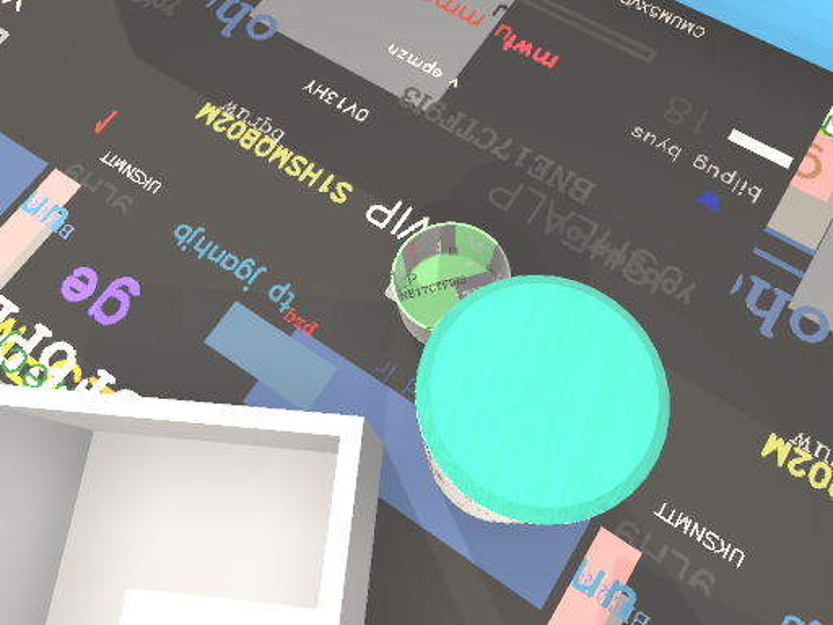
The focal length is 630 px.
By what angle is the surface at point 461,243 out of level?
87 degrees

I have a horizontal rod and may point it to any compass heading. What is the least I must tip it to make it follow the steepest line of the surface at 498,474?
0 degrees

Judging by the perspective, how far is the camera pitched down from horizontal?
72 degrees

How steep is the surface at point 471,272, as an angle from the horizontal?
1 degree

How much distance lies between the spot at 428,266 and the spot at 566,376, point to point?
6 inches

